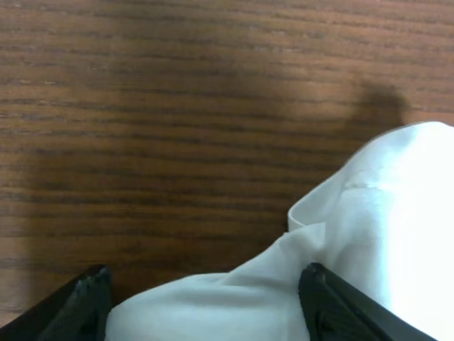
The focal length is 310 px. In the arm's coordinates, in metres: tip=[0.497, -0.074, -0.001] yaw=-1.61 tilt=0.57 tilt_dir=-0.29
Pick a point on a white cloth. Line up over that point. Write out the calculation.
White cloth: at (398, 223)
Spot straight below the gripper: (203, 278)
Gap right in the picture ≈ 0.059 m
Gap up in the picture ≈ 0.018 m
Picture right, in the arm's axes = (cos(yaw), sin(yaw)) = (cos(-1.61), sin(-1.61)) = (-0.039, -0.999)
Picture up, in the arm's axes = (-sin(yaw), cos(yaw)) = (0.999, -0.039)
Move = gap right * picture right + gap up * picture up = 0.059 * (-0.039, -0.999) + 0.018 * (0.999, -0.039) = (0.016, -0.060) m
Target = tip + move = (0.497, -0.074) + (0.016, -0.060) = (0.513, -0.134) m
Distance to move = sqrt(0.016^2 + (-0.060)^2) = 0.062 m
Lined up to begin with (within 0.02 m)? 0.062 >= 0.02, so no
